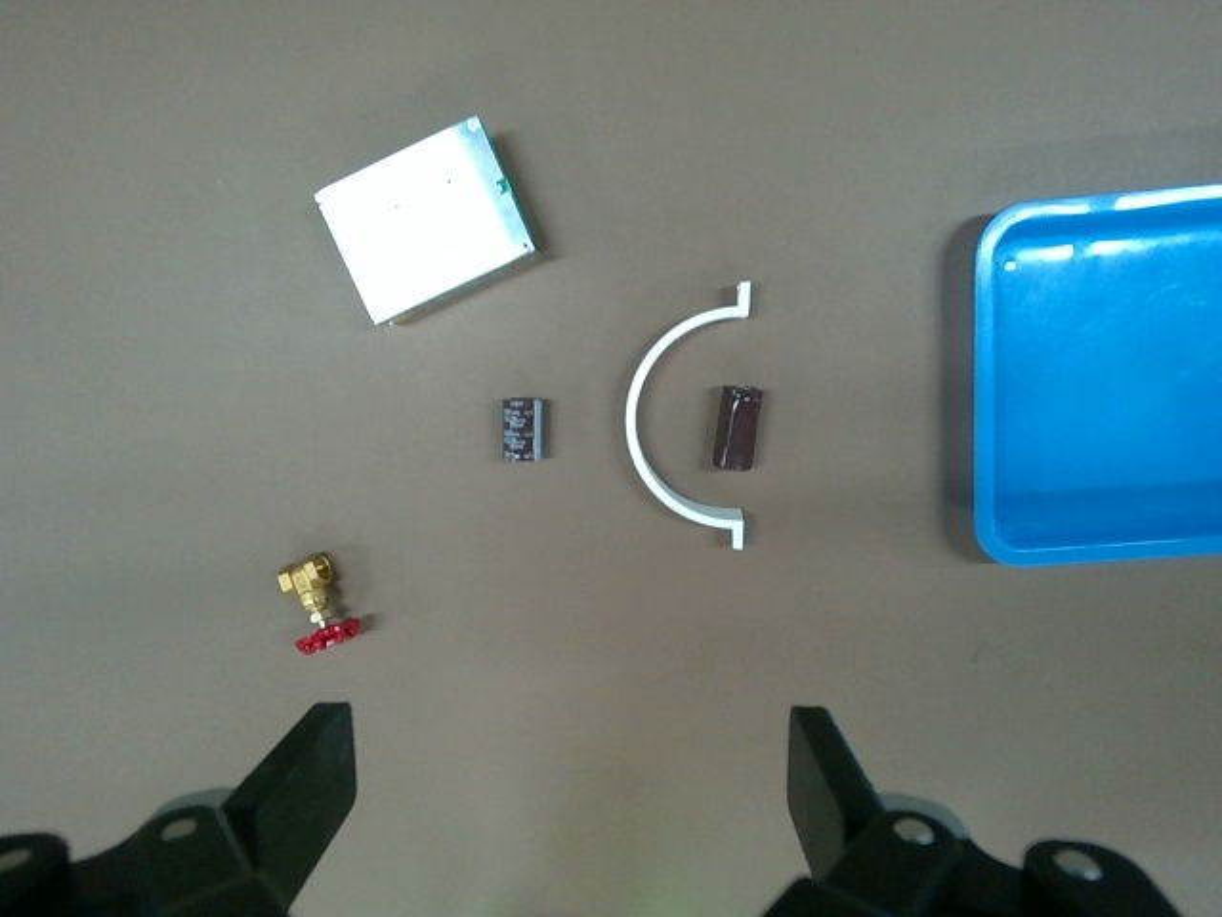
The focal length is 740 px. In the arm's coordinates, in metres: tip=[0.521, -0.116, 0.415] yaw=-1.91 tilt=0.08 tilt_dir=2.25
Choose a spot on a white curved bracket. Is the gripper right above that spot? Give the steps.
White curved bracket: at (718, 516)
Spot straight below the gripper: (626, 462)
Error right in the image ≈ 0.071 m
Error up in the image ≈ -0.040 m
Image right, in the arm's axes = (cos(yaw), sin(yaw)) = (cos(-1.91), sin(-1.91)) = (-0.333, -0.943)
Image up, in the arm's axes = (-sin(yaw), cos(yaw)) = (0.943, -0.333)
Move = error right × image right + error up × image up = 0.071 × (-0.333, -0.943) + (-0.040) × (0.943, -0.333) = (-0.061, -0.054) m
Target = tip + move = (0.521, -0.116) + (-0.061, -0.054) = (0.460, -0.170) m
Distance to move = √((-0.061)² + (-0.054)²) = 0.081 m
Lined up (within 0.02 m)? 0.081 ≥ 0.02, so no
